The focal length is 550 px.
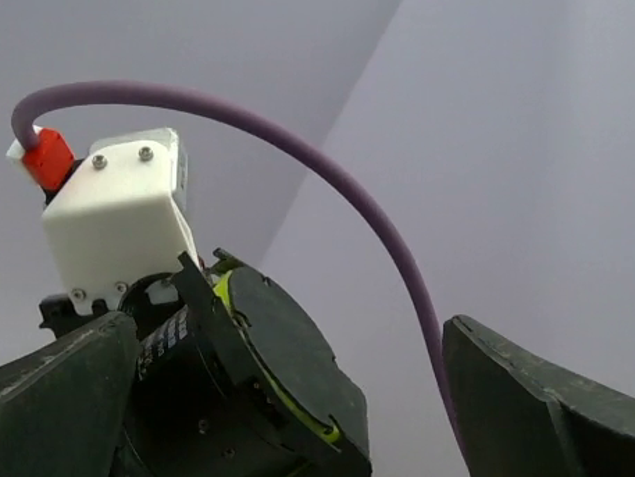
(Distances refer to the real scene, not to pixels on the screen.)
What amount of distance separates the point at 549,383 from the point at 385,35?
82.1cm

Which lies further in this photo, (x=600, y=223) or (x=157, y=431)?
(x=600, y=223)

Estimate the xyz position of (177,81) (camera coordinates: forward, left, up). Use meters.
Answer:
(0.689, 0.176, 0.196)

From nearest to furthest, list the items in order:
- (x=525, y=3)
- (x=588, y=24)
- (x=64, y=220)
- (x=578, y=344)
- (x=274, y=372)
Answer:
1. (x=274, y=372)
2. (x=64, y=220)
3. (x=578, y=344)
4. (x=588, y=24)
5. (x=525, y=3)

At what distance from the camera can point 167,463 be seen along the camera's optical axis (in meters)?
0.138

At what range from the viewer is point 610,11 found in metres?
0.617

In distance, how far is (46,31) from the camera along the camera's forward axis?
0.576m

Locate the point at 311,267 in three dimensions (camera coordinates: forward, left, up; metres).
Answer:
(0.862, 0.009, -0.047)

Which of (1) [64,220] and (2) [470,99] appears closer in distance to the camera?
(1) [64,220]

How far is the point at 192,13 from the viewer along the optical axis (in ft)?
2.153

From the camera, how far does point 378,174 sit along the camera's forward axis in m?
0.808

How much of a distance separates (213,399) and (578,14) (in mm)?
675

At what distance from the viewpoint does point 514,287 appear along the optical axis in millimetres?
638

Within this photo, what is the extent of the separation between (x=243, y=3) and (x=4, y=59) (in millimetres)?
282

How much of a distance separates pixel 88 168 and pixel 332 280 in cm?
62.9

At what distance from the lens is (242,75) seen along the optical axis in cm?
73.9

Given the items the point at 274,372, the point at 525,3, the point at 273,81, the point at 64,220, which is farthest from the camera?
the point at 273,81

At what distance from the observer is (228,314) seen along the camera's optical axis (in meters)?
0.142

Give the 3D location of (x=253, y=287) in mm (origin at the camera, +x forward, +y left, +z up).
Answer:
(168, 20, -15)

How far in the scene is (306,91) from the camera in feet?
2.666

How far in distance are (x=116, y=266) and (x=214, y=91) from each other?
1.797 feet

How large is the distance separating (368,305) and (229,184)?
0.898ft

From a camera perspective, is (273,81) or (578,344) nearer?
(578,344)
